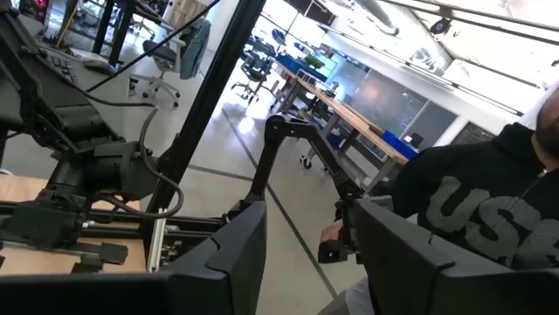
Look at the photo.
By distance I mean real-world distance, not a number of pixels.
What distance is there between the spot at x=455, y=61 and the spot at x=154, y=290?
6.24 m.

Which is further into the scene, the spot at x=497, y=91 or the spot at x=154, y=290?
The spot at x=497, y=91.

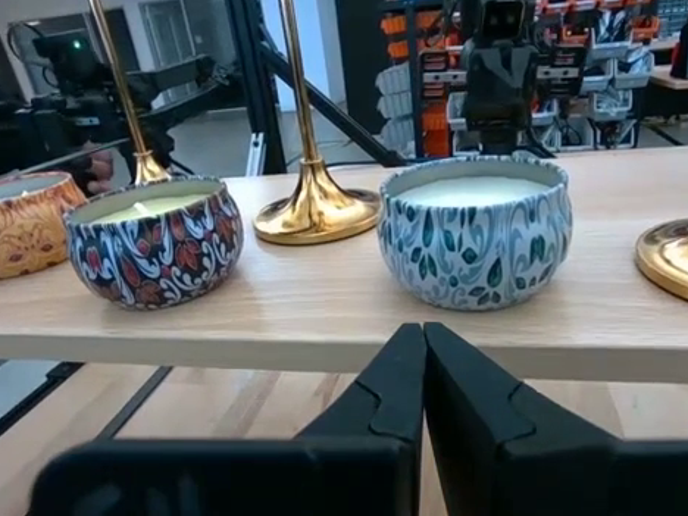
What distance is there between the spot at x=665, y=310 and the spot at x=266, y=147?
0.69 m.

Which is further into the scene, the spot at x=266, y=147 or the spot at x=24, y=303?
The spot at x=266, y=147.

